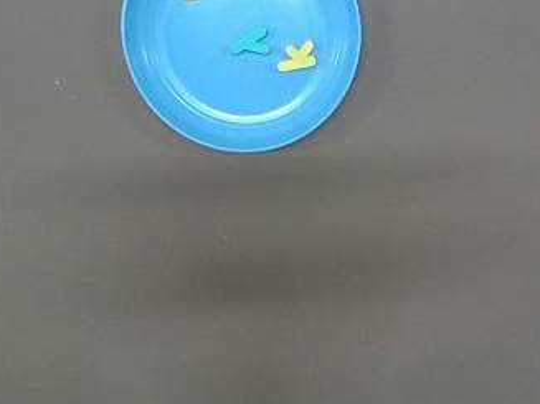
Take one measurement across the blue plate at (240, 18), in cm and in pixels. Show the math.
Physical size ≈ 19.6 cm
Opposite edges: (123, 30), (360, 30)
Apparent size = 360 - 123 = 237 px
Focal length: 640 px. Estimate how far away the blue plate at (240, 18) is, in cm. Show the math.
Depth = focal length · physical size / apparent size = 640 · 19.6 / 237 = 52.9 cm
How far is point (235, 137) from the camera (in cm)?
56.0
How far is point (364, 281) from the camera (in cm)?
62.1
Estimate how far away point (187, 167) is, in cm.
58.2
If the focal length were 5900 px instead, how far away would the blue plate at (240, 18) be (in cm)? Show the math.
Depth = focal length · physical size / apparent size = 5900 · 19.6 / 237 = 487.9 cm
